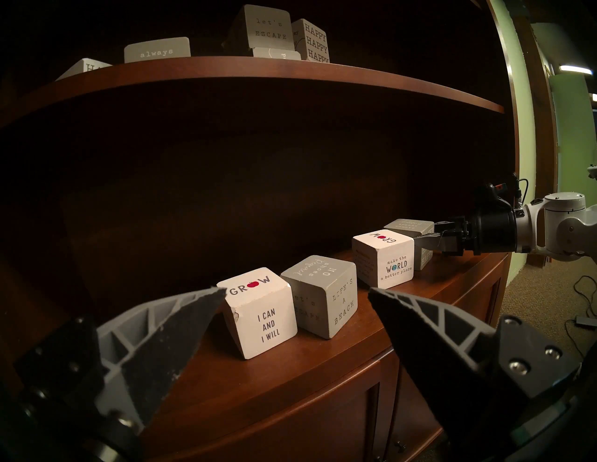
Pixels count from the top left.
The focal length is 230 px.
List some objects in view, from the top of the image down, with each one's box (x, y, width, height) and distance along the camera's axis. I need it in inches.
1. brown wooden bookcase: [0, 0, 517, 461]; 14.4 in
2. white block: [222, 5, 73, 51]; 11.0 in
3. white block: [292, 19, 38, 44]; 13.3 in
4. white block: [124, 37, 67, 26]; 8.5 in
5. white block: [252, 47, 49, 13]; 11.0 in
6. gray block: [384, 219, 50, 52]; 15.9 in
7. white block: [352, 229, 62, 60]; 13.7 in
8. white block: [281, 255, 77, 84]; 10.1 in
9. white block: [217, 267, 80, 92]; 10.1 in

